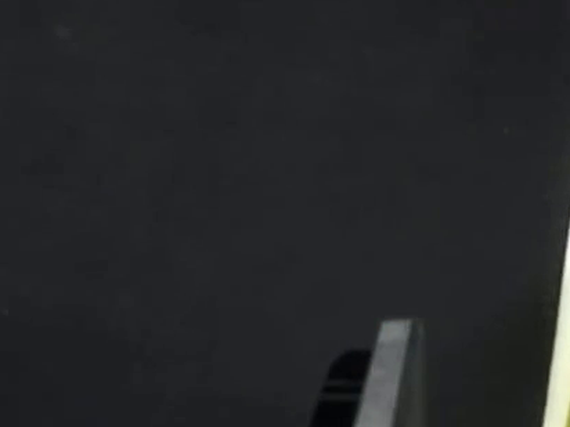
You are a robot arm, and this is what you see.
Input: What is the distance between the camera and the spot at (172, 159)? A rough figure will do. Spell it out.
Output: twenty-four centimetres
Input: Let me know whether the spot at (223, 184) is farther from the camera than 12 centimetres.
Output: yes
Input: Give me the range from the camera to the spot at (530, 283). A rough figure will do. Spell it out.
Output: twenty-two centimetres
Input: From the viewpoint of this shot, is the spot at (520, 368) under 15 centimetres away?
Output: no
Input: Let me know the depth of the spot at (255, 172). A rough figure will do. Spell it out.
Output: twenty-three centimetres
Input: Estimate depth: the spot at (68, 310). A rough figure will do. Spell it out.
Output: twenty-five centimetres
